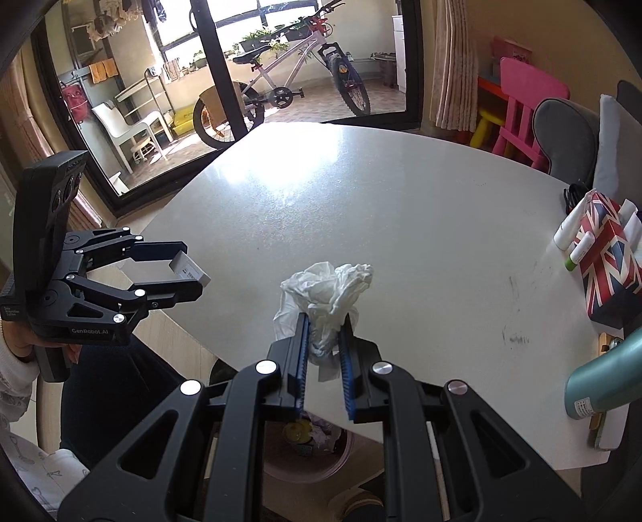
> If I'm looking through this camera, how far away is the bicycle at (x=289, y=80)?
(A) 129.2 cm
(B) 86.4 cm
(A) 129.2 cm
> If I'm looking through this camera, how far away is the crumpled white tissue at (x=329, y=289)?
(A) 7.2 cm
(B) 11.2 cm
(B) 11.2 cm
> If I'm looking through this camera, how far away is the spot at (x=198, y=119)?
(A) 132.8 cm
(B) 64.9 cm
(A) 132.8 cm
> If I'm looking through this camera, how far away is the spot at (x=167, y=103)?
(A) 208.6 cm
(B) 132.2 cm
(A) 208.6 cm
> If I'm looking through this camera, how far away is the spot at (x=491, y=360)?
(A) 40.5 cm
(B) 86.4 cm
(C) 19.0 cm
(C) 19.0 cm
